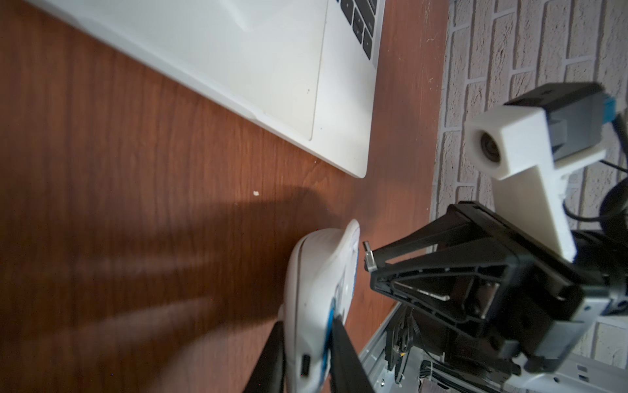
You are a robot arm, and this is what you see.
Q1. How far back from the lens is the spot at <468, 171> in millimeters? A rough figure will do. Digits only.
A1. 603

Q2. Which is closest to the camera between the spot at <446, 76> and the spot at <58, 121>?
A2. spot at <58, 121>

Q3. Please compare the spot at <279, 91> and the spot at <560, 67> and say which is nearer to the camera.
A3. spot at <279, 91>

